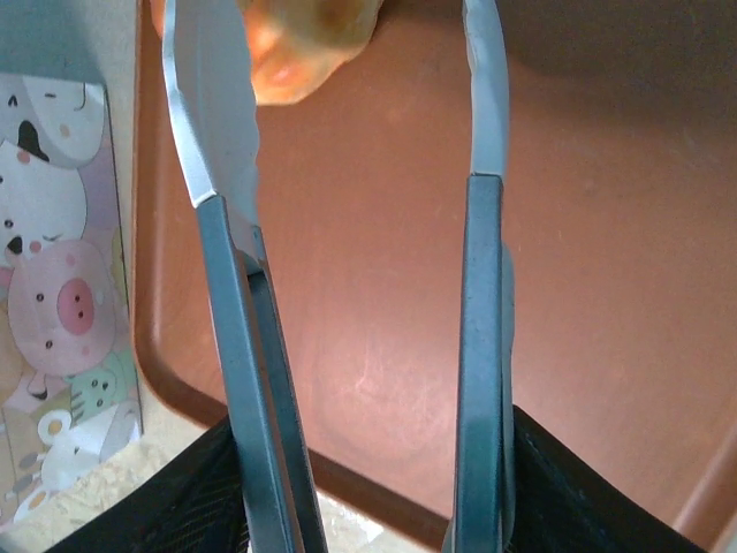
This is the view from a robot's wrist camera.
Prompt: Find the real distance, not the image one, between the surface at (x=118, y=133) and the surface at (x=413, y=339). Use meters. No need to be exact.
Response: 0.18

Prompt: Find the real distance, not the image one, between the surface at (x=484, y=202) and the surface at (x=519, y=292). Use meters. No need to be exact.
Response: 0.09

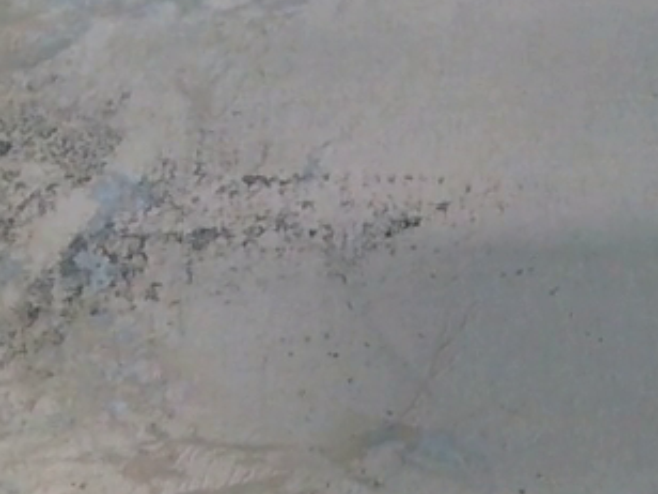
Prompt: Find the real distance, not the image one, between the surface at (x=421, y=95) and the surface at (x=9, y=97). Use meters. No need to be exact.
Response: 0.19

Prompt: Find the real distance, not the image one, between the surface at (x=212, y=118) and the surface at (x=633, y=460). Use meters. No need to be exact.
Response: 0.22

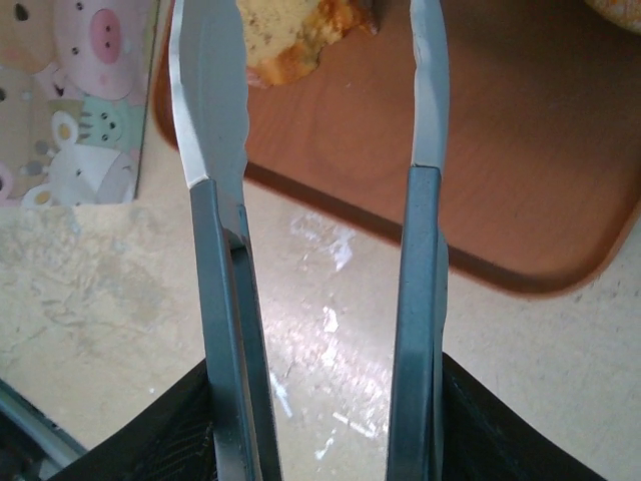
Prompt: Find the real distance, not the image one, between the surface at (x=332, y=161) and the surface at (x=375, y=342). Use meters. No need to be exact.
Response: 0.11

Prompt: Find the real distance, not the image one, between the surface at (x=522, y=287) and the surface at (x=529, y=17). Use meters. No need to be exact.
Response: 0.13

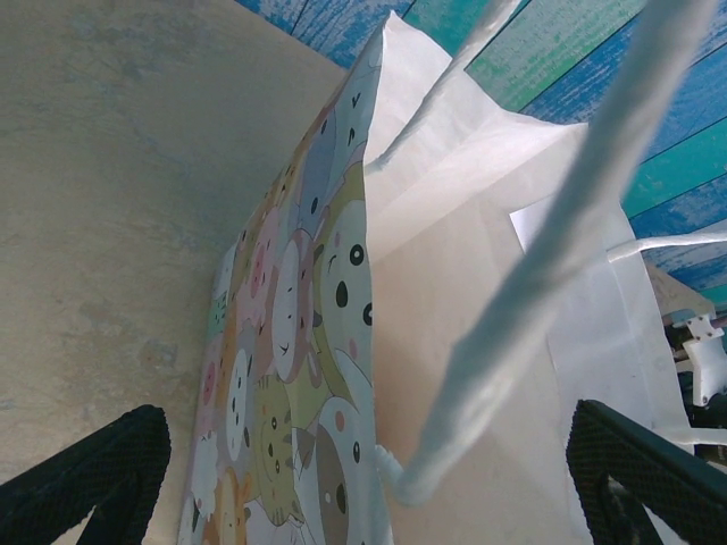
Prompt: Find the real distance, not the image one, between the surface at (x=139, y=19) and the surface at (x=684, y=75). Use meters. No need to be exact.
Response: 0.57

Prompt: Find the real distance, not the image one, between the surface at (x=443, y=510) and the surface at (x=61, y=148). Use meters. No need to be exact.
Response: 0.37

